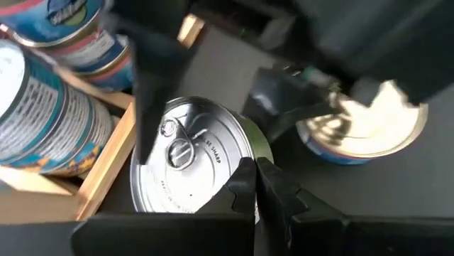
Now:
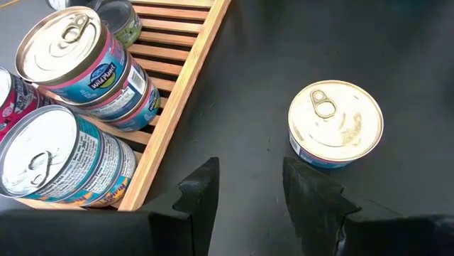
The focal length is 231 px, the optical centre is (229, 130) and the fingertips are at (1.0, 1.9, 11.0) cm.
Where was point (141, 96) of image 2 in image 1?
[123, 48]
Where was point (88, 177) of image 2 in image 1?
[41, 138]
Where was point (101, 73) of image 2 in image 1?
[64, 3]
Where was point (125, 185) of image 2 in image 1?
[95, 154]
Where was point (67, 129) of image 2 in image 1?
[16, 75]
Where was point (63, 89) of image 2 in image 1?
[9, 17]
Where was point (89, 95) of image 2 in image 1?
[48, 33]
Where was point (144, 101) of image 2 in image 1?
[126, 55]
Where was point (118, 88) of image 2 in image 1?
[91, 31]
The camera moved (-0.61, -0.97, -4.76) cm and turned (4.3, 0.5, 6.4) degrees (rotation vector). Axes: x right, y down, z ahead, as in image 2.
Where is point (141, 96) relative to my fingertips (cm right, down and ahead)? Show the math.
In image 1: (123, 48)
Lens distortion: small
Without the rotation = (123, 48) rotated by (-4.3, -0.5, -6.4) degrees = (115, 79)
Shift in x = 115 − 141 = -26 px
Pixels from centre = 115 − 229 = -114 px
Depth = (focal length × move right − pixels from centre × move ahead) / shift = (231 × (-0.61) − (-114) × (-4.76)) / (-26) = (-140.91 − 542.64) / (-26) = -683.55 / (-26) = 26.3 cm
Right of the camera = (x − centre x) × depth / focal length = (141 − 229) × 26.3 / 231 = -10.0 cm
Down from the camera = (y − centre y) × depth / focal length = (96 − 130) × 26.3 / 231 = -3.9 cm
From the fingertips = (right, down, depth) − fingertips = (-10.0, -3.9, 26.3) − (1.0, 1.9, 11.0) = (-11.0, -5.8, 15.3) cm
Would the fingertips close on that exact spot? no
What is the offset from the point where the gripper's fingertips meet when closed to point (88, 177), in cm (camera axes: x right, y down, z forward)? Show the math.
In image 1: (41, 138)
Lens distortion: small
Without the rotation = (41, 138) rotated by (-4.3, -0.5, -6.4) degrees = (39, 177)
Shift in x = 39 − 88 = -49 px
Pixels from centre = 39 − 229 = -190 px
Depth = (focal length × move right − pixels from centre × move ahead) / shift = (231 × (-0.61) − (-190) × (-4.76)) / (-49) = (-140.91 − 904.4) / (-49) = -1045.31 / (-49) = 21.3 cm
Right of the camera ≈ -13.2 cm
Down from the camera ≈ 4.4 cm
From the fingertips = (right, down, depth) − fingertips = (-13.2, 4.4, 21.3) − (1.0, 1.9, 11.0) = (-14.2, 2.5, 10.3) cm
Would the fingertips close on that exact spot? no
